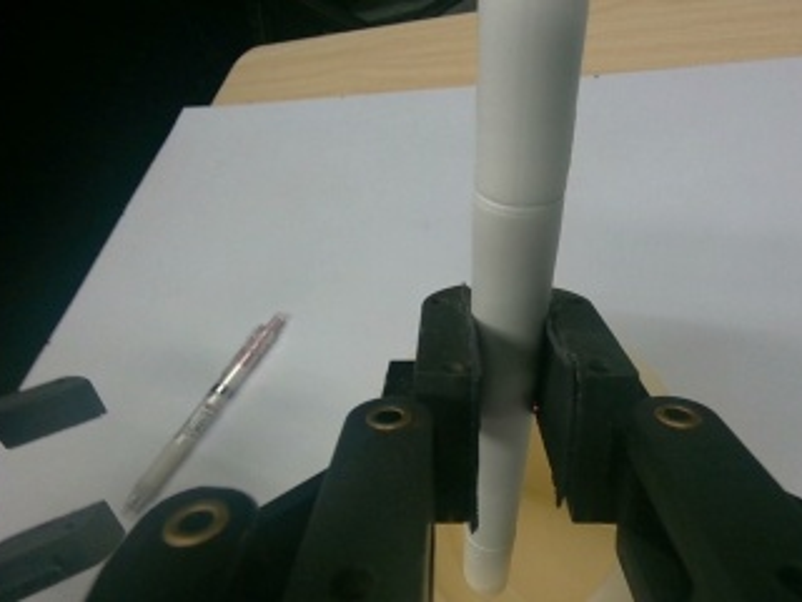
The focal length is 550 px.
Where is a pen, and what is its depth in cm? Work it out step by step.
Position in the image: (174, 455)
Opposite edges: (130, 510), (280, 315)
Size in the image = sqrt((280 - 130)^2 + (510 - 315)^2) = 246 px
Real size: about 14.5 cm
Distance = focal length * real size / size in the image = 550 * 14.5 / 246 = 32.4 cm
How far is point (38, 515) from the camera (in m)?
0.363
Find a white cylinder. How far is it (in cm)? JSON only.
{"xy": [532, 31], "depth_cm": 6.4}
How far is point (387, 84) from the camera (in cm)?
43.5
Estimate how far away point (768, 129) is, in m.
0.262
